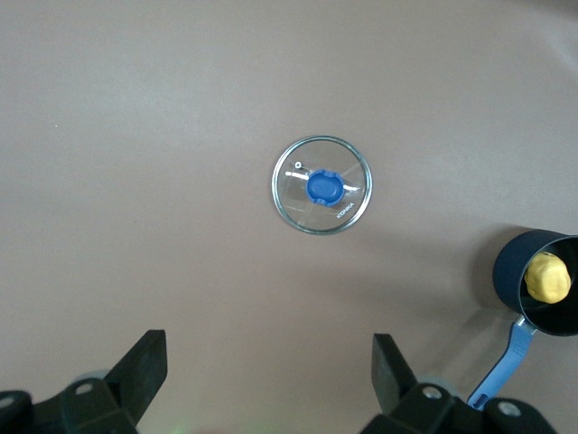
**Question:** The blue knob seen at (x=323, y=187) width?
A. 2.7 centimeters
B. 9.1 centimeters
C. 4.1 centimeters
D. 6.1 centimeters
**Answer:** D. 6.1 centimeters

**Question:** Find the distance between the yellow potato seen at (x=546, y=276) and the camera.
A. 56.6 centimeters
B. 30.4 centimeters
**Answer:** A. 56.6 centimeters

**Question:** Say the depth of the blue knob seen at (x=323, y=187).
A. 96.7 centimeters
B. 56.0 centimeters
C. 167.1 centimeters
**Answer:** B. 56.0 centimeters

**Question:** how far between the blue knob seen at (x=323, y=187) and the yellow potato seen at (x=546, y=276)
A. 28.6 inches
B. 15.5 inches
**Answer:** B. 15.5 inches

